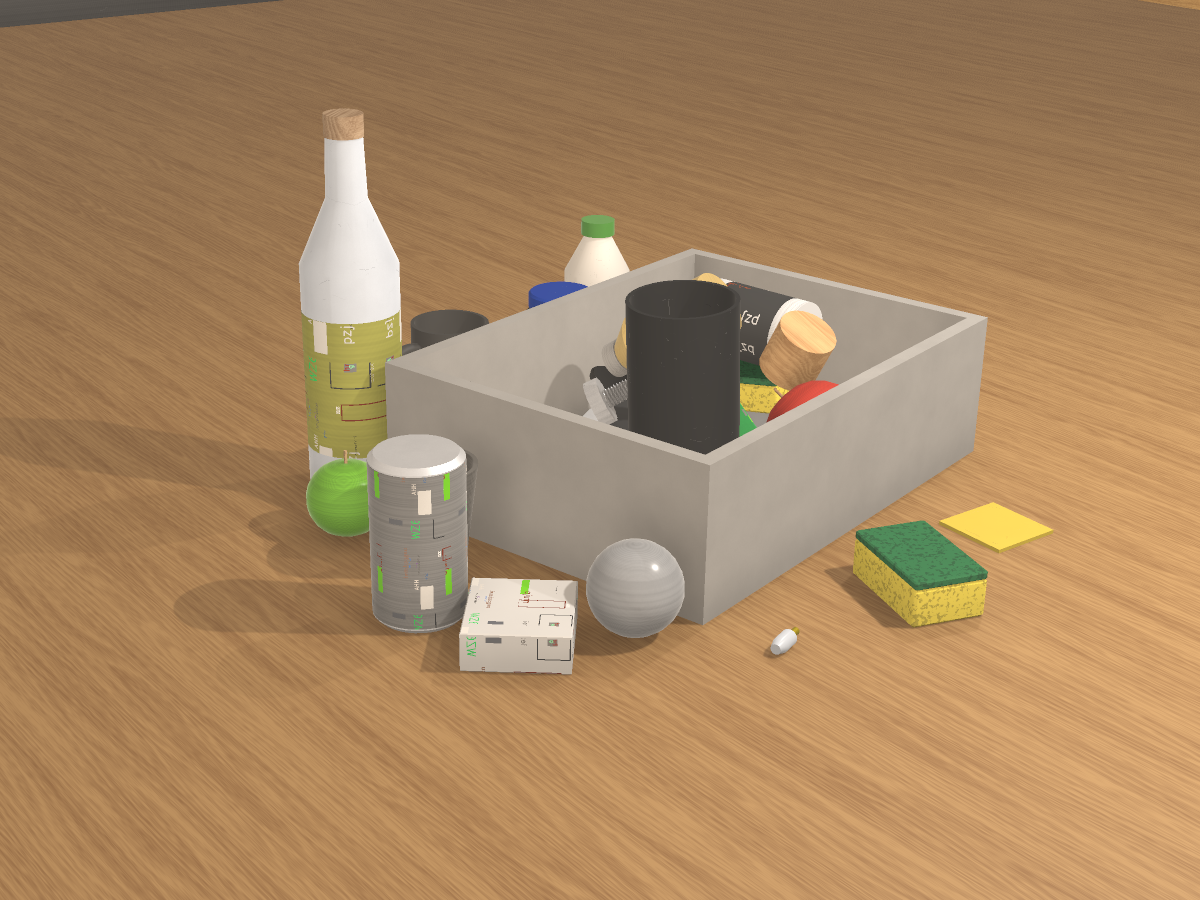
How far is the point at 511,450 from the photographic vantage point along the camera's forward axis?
127.1 centimetres

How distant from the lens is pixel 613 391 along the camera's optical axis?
4.534ft

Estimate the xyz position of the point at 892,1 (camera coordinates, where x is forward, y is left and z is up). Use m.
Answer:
(3.765, -0.628, 0.963)

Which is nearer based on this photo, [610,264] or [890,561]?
[890,561]

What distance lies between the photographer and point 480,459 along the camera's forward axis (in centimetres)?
129.4

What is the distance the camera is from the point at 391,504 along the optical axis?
45.26 inches

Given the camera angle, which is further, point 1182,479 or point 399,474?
point 1182,479

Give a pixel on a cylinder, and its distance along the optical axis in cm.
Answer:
(797, 349), 136.2 cm

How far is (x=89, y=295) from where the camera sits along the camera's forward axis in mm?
1843

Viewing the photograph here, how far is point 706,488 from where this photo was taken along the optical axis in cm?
116.6

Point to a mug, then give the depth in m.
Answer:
(684, 363), 1.251 m

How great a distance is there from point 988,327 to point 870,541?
2.007 feet

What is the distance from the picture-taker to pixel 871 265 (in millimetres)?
1986

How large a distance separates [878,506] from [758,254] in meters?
0.698

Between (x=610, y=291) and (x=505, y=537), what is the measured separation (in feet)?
0.990

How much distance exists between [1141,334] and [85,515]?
3.456 ft

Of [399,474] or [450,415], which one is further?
[450,415]

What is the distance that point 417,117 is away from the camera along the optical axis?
104.33 inches

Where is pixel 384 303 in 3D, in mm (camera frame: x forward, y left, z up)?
(1324, 163, 111)
